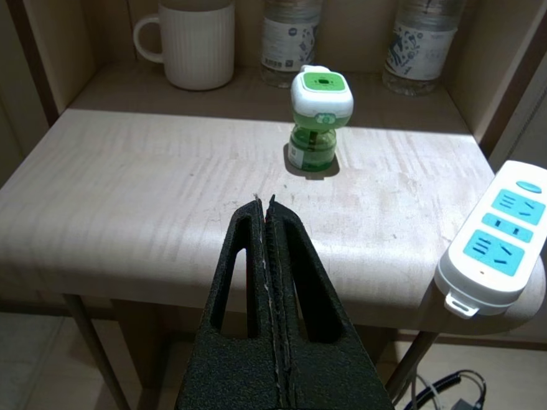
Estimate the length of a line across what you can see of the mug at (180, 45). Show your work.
Physical size ≈ 12.4 cm
Endpoints: (134, 45), (234, 45)
Apparent size = 234 − 134 = 100 px
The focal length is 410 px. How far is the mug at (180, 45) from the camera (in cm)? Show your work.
Distance from the camera = focal length × physical size ÷ apparent size = 410 × 12.4 ÷ 100 = 50.8 cm
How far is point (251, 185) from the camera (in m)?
0.381
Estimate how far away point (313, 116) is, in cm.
34.6
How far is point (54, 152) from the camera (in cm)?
41.9
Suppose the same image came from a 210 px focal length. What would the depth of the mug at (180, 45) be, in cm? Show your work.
Distance from the camera = focal length × physical size ÷ apparent size = 210 × 12.4 ÷ 100 = 26.0 cm
